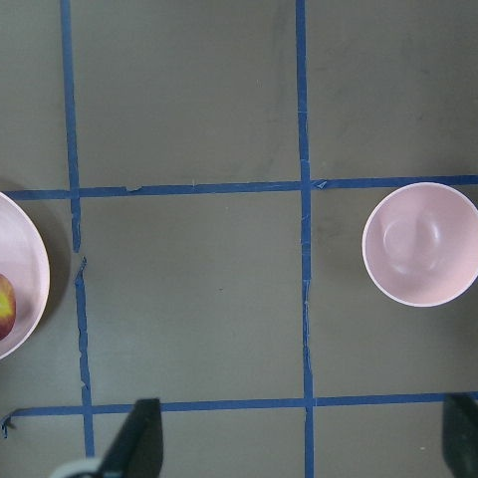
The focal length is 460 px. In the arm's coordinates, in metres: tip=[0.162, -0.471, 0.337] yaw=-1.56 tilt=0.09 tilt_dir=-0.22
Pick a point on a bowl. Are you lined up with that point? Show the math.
Bowl: at (425, 231)
Going straight down, the gripper lands at: (273, 288)
Error right in the image ≈ 0.163 m
Error up in the image ≈ 0.058 m
Image right, in the arm's axes = (cos(yaw), sin(yaw)) = (cos(-1.56), sin(-1.56)) = (0.011, -1.000)
Image up, in the arm's axes = (-sin(yaw), cos(yaw)) = (1.000, 0.011)
Move = error right · image right + error up · image up = 0.163 · (0.011, -1.000) + 0.058 · (1.000, 0.011) = (0.060, -0.162) m
Target = tip + move = (0.162, -0.471) + (0.060, -0.162) = (0.222, -0.633) m
Distance to move = √(0.060² + (-0.162)²) = 0.173 m
Lined up (within 0.02 m)? 0.173 ≥ 0.02, so no
